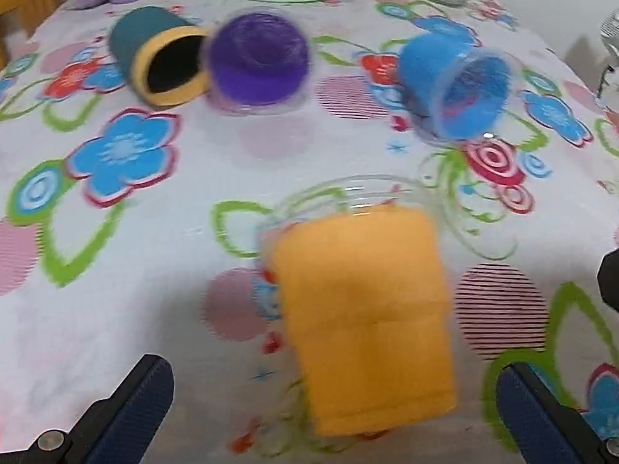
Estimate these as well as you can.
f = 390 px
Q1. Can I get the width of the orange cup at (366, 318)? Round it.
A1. around 6 cm

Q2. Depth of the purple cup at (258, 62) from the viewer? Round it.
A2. around 28 cm

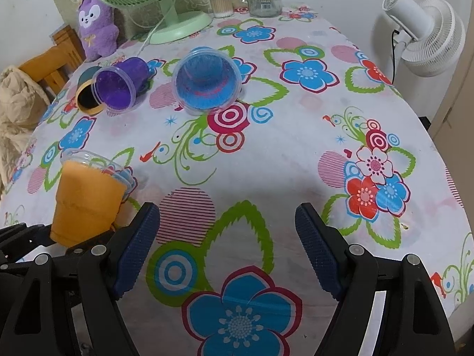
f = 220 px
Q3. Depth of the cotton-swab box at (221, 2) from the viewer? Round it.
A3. around 45 cm

